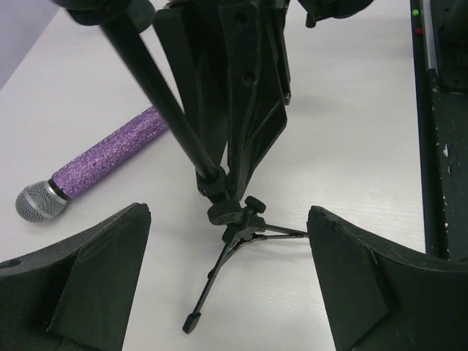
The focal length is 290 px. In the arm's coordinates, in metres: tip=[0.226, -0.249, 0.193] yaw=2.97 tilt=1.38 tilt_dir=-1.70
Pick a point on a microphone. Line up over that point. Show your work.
Microphone: at (44, 199)
Spot straight below the gripper: (265, 274)
Gap right in the image ~ -0.260 m
Gap up in the image ~ 0.089 m
Image right, in the arm's axes = (cos(yaw), sin(yaw)) = (cos(2.97), sin(2.97)) = (-0.985, 0.171)
Image up, in the arm's axes = (-sin(yaw), cos(yaw)) = (-0.171, -0.985)
Move = gap right * image right + gap up * image up = -0.260 * (-0.985, 0.171) + 0.089 * (-0.171, -0.985) = (0.241, -0.132) m
New position = tip + move = (0.226, -0.249) + (0.241, -0.132) = (0.467, -0.381) m
Distance to move = sqrt(0.241**2 + (-0.132)**2) = 0.275 m
Lined up already (within 0.02 m)? 0.275 >= 0.02, so no
